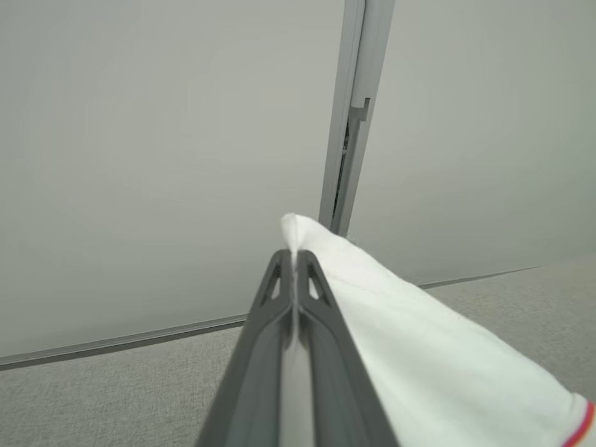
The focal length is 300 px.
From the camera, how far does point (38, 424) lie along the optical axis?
0.558 ft

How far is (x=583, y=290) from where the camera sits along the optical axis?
338 millimetres

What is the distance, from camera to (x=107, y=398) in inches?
7.43

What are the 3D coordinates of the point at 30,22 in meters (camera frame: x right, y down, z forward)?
(-0.240, -0.182, 0.267)

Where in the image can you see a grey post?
(354, 122)

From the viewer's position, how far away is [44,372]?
0.204m

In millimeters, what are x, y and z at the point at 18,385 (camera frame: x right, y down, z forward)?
(-190, 110, 193)

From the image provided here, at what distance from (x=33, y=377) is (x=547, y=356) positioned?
395 millimetres

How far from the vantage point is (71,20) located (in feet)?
0.900

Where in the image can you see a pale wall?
[89, 156]

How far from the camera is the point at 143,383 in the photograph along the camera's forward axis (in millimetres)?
200

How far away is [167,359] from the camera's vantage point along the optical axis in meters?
0.221

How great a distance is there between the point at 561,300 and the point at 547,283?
0.036 m

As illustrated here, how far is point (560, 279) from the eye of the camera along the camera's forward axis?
14.11 inches
